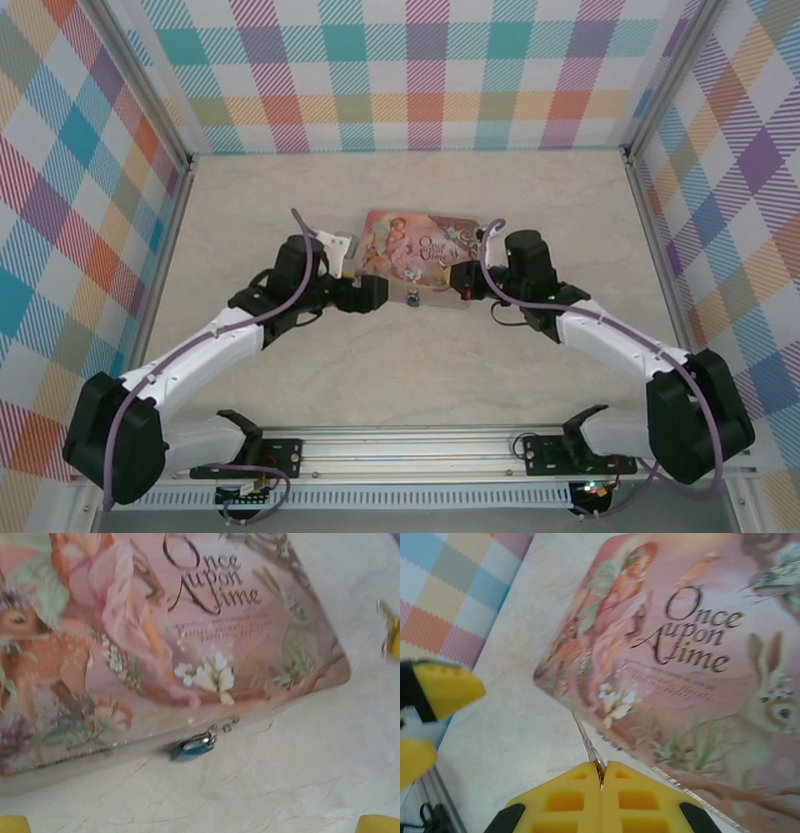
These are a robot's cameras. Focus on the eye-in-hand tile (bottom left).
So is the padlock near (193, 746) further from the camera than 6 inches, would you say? Yep
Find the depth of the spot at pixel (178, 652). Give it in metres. 0.193 metres
